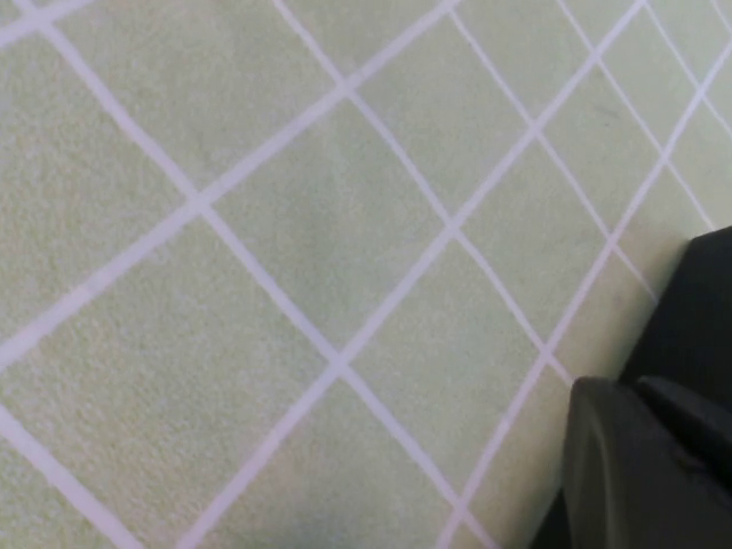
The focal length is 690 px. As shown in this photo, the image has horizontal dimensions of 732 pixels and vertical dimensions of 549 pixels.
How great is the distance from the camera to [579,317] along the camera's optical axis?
18.1 centimetres

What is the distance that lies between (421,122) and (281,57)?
1.47 inches

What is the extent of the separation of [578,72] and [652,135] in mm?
37

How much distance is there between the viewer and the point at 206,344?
0.393 ft

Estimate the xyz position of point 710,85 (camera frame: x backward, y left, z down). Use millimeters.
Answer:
(-258, -129, -76)

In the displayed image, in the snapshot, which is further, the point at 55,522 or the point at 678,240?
the point at 678,240

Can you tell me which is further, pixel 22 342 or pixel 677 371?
pixel 677 371

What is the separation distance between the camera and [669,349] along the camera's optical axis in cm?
18.1

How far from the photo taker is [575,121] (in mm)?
202

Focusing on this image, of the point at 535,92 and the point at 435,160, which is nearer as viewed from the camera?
the point at 435,160

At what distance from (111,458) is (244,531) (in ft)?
0.08

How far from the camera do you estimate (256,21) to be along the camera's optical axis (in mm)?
144

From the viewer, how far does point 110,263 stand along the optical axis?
0.11 metres

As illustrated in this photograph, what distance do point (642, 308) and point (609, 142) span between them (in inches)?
2.01

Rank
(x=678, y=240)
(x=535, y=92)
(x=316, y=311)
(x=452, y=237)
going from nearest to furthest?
(x=316, y=311) → (x=452, y=237) → (x=535, y=92) → (x=678, y=240)

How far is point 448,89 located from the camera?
0.17 meters

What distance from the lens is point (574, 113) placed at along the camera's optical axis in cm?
20.3

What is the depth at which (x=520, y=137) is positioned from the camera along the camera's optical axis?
7.30 inches

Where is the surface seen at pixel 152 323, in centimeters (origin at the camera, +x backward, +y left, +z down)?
(-11.5, 3.5, 0.6)

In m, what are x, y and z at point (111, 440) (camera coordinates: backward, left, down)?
(-0.107, 0.038, 0.023)

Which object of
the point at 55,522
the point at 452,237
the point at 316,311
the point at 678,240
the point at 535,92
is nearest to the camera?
the point at 55,522

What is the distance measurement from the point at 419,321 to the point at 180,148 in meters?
0.06

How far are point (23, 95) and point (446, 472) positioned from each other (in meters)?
0.10
